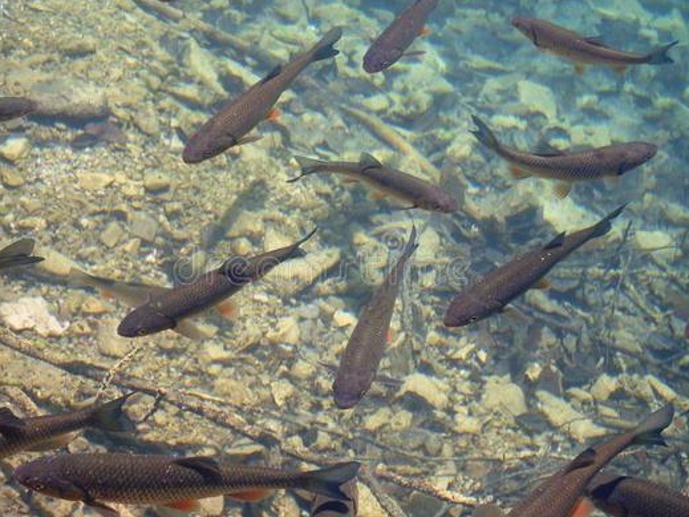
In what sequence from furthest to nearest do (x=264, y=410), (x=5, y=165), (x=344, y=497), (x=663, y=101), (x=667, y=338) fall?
(x=663, y=101) > (x=667, y=338) > (x=5, y=165) > (x=264, y=410) > (x=344, y=497)

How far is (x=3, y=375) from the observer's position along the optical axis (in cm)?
448

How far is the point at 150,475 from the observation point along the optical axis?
128 inches

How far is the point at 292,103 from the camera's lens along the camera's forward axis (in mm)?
9935

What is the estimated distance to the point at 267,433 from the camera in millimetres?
4924

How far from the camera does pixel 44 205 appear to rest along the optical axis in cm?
632

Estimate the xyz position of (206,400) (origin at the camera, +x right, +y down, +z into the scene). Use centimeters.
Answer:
(-122, 125, 499)

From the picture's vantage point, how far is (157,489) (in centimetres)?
326

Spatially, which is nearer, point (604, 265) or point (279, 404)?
point (279, 404)

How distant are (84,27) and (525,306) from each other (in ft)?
25.4

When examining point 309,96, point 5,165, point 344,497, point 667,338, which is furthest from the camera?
point 309,96

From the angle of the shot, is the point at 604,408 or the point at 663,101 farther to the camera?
the point at 663,101

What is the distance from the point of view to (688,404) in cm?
722

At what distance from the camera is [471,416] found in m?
6.46

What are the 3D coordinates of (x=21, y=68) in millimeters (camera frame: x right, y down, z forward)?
(-4315, -2539, 7491)

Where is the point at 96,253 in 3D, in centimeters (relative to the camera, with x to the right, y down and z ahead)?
(-275, -6, 624)

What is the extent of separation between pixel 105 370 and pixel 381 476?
2.61m

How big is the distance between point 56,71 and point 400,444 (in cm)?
673

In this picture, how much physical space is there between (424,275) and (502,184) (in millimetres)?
3196

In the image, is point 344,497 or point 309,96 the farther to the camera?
point 309,96

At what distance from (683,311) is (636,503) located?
5.59 metres

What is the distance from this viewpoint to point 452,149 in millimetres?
10258

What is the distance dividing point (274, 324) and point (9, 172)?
11.4 ft
